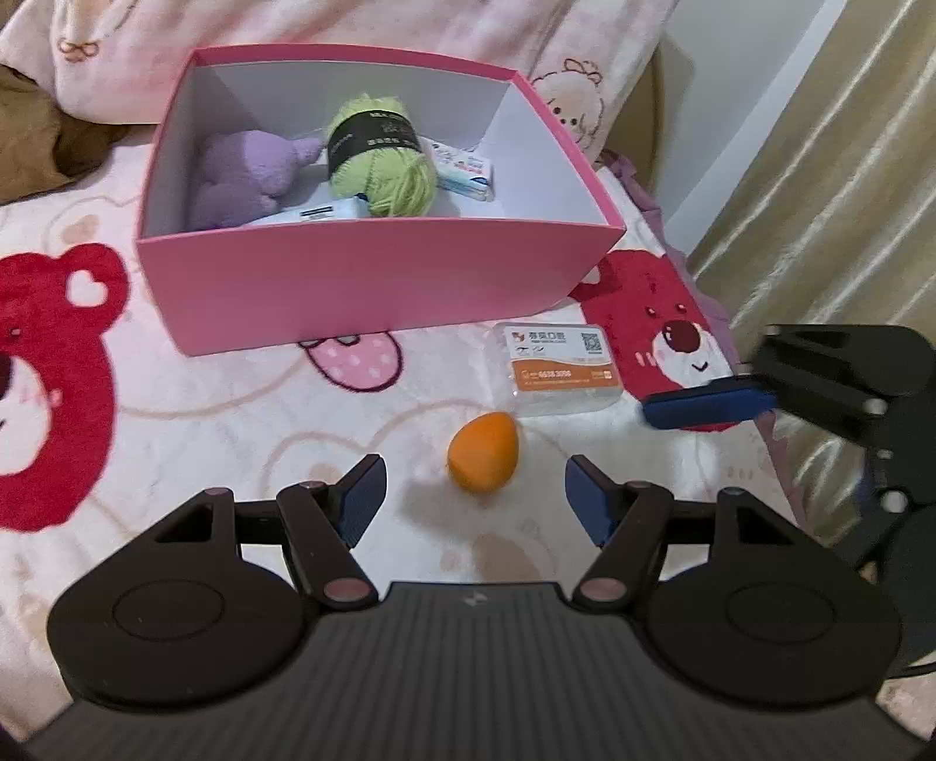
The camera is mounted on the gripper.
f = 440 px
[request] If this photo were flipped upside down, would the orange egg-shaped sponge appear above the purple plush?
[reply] yes
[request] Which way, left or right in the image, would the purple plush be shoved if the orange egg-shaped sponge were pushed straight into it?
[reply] left
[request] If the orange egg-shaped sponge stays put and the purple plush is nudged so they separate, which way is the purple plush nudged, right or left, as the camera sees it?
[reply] left
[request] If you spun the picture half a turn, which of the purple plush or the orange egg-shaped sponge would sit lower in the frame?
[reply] the purple plush
